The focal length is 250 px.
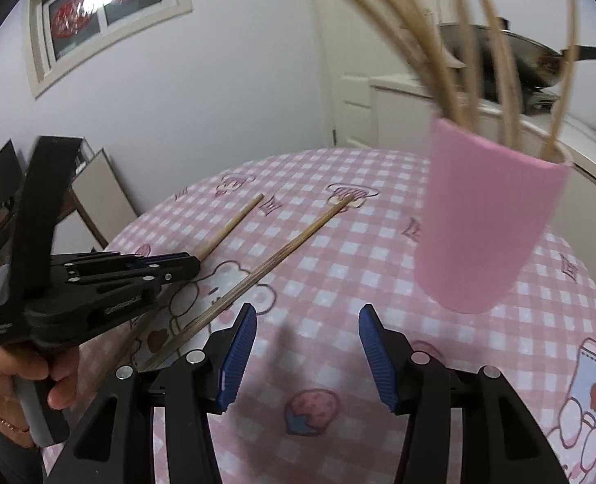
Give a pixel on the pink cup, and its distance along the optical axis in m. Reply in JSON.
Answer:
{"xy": [487, 233], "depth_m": 0.092}

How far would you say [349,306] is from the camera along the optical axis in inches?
6.07

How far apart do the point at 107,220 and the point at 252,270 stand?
1082 millimetres

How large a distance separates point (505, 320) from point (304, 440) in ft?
0.46

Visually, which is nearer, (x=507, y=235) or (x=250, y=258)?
(x=507, y=235)

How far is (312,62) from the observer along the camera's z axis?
4.216 ft

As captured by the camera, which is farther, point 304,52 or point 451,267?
point 304,52

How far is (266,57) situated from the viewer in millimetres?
1170

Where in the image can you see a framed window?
(103,17)

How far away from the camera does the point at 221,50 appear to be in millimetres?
1050

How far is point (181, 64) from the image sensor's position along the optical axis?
100.4 cm

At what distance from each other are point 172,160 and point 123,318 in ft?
4.77

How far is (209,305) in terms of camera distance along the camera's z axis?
173mm

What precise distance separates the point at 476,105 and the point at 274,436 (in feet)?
0.61

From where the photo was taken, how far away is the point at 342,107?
4.407 ft

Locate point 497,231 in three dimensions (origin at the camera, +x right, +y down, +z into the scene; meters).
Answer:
(0.089, -0.005, 0.087)

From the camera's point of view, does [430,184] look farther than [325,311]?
No

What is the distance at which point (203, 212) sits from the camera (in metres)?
0.27

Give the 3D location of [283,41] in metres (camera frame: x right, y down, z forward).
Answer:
(-0.098, -1.176, 1.140)
